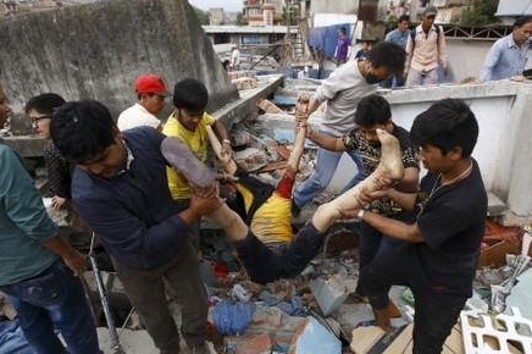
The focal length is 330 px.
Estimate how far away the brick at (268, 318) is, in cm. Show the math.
Edge pixels: (252, 317), (282, 317)
Actual size ≈ 26.3 cm
Size in pixels = 282 - 252 = 30 px
Depth = focal length * actual size / size in pixels = 330 * 26.3 / 30 = 289.3 cm
